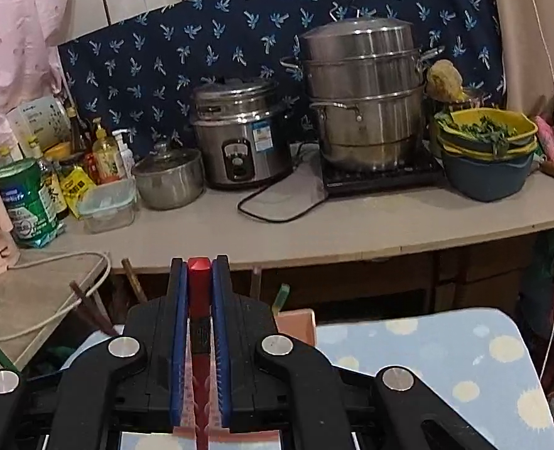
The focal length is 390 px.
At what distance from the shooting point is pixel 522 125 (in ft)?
2.367

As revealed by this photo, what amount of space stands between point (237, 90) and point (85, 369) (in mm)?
896

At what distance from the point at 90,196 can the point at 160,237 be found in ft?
0.881

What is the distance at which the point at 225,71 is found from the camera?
1111 millimetres

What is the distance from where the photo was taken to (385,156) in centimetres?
83.4

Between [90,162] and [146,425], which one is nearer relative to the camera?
[146,425]

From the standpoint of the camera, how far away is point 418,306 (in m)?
0.926

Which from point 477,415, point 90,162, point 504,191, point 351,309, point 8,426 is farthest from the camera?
point 90,162

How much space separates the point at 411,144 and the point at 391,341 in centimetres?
49.2

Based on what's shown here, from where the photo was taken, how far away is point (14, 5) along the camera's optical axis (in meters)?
0.802

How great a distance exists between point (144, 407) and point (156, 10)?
122.5 centimetres

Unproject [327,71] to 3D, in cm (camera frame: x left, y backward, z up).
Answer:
(-11.5, -76.9, 31.6)

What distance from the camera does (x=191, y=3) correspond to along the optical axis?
39.59 inches

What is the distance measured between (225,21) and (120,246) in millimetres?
716

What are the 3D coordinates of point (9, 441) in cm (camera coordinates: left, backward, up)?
(4.3, -4.8, -4.0)

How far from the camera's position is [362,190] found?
33.91 inches

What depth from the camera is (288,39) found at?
104.7 centimetres

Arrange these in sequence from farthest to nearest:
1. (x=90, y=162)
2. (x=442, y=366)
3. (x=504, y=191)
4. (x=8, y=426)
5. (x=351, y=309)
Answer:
1. (x=90, y=162)
2. (x=351, y=309)
3. (x=504, y=191)
4. (x=442, y=366)
5. (x=8, y=426)

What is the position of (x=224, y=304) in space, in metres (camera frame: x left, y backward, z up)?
(0.013, -0.098, -0.021)

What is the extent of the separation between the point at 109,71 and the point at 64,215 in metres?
0.515

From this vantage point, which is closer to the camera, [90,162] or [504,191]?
[504,191]

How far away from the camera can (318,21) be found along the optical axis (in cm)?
101.4
